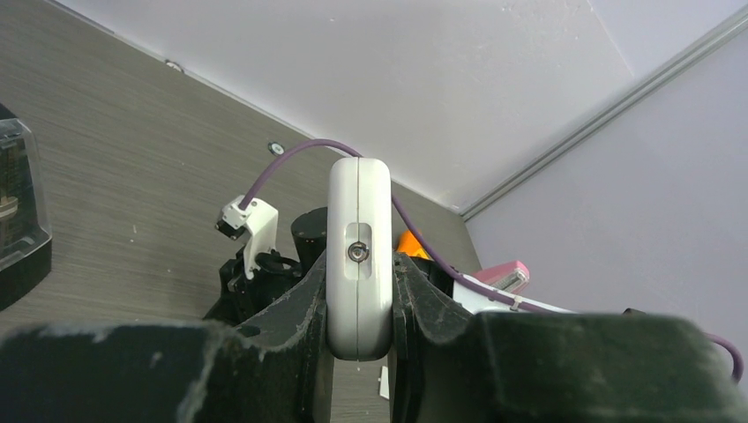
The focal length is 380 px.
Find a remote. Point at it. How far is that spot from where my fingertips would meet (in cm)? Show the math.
Where the fingertips would meet: pixel (365, 259), depth ≈ 14.9 cm
Remote: pixel (359, 220), depth ≈ 9.9 cm
Ahead = object depth - fingertip depth = 9.9 - 14.9 = -5.0 cm
Right of the fingertips ≈ -0.1 cm
Down from the fingertips ≈ -1.6 cm
Straight-line distance = √(ahead² + right² + down²) = √((-5.0)² + (-0.1)² + (-1.6)²) = 5.3 cm
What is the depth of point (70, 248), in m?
0.412
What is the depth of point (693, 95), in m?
0.871
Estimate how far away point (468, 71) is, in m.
0.851
